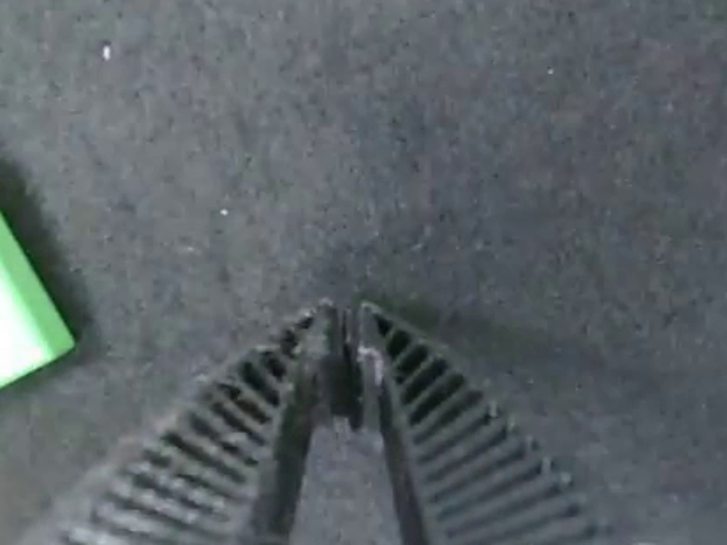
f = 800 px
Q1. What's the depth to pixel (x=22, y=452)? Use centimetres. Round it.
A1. 14

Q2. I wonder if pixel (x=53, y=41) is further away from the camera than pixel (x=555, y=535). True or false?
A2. true

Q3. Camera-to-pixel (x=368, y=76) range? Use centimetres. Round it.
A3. 12

